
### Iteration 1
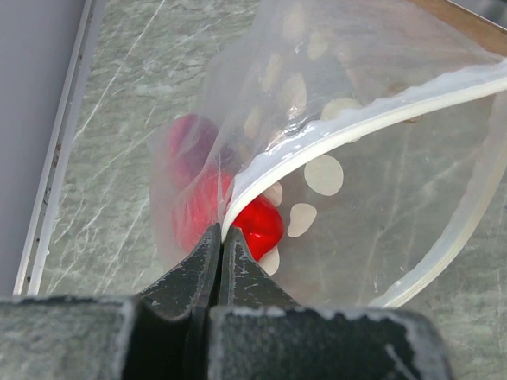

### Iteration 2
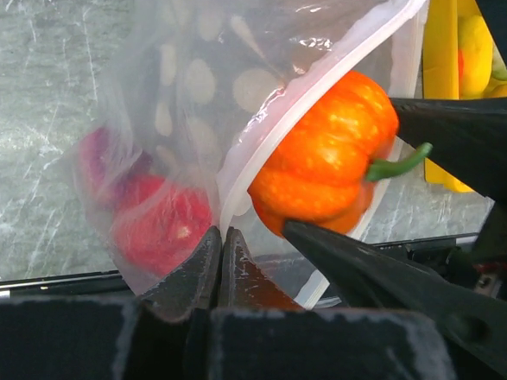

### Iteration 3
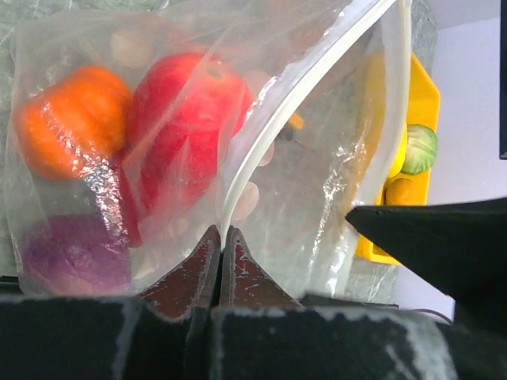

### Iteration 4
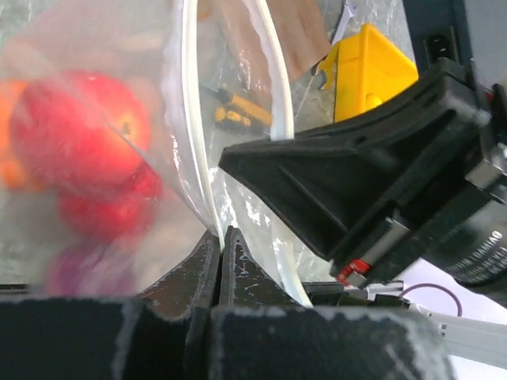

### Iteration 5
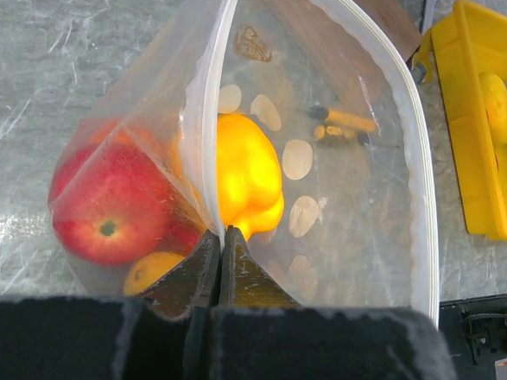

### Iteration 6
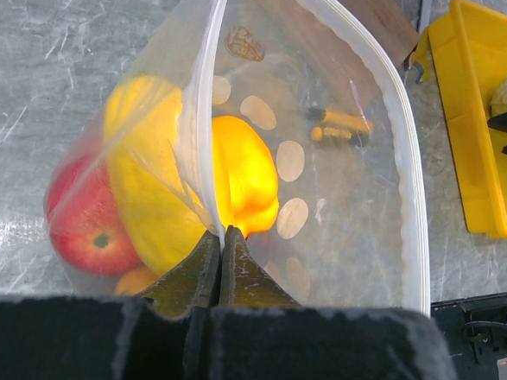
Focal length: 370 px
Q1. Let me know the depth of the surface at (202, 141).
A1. 127 mm

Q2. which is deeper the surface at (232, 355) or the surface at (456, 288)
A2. the surface at (456, 288)

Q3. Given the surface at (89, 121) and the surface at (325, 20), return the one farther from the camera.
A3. the surface at (89, 121)

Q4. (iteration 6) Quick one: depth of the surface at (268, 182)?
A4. 234 mm

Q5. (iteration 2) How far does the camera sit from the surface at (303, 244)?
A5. 154 mm

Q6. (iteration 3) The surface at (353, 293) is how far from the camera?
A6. 698 mm

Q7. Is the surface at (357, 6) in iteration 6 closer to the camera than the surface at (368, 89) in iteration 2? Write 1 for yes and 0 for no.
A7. 0

